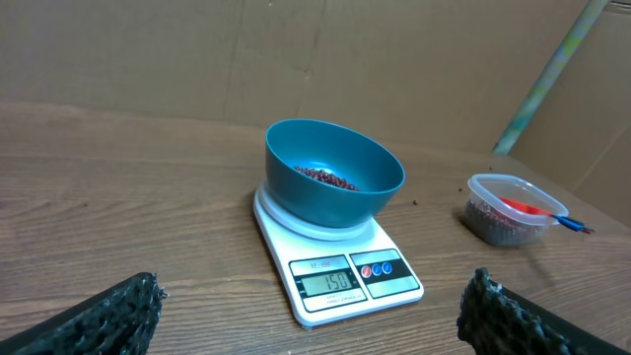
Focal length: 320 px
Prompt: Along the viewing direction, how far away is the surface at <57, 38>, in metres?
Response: ~0.455 m

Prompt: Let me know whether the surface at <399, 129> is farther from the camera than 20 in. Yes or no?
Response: yes

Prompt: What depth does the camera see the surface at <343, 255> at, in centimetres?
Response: ~35.1 cm

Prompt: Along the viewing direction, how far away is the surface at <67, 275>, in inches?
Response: ~10.4 in

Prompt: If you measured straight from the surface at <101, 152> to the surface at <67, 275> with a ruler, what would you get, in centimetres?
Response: ~20.9 cm

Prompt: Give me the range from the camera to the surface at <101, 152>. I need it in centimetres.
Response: ~42.0 cm

